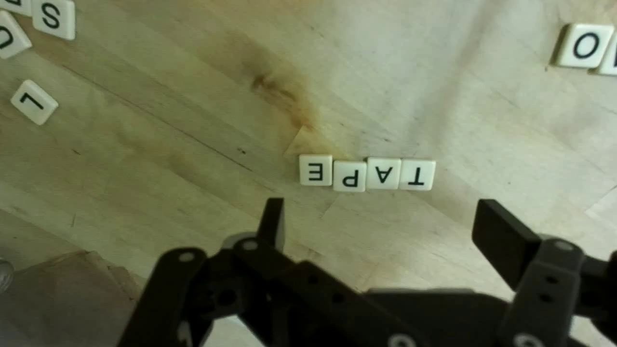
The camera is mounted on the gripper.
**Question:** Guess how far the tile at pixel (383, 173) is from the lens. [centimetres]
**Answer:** ~20.1 cm

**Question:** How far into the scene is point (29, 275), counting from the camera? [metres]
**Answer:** ~0.260 m

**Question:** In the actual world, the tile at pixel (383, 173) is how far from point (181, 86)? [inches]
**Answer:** ~4.8 in

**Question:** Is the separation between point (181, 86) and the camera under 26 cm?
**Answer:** yes

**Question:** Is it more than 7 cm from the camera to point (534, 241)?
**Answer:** yes

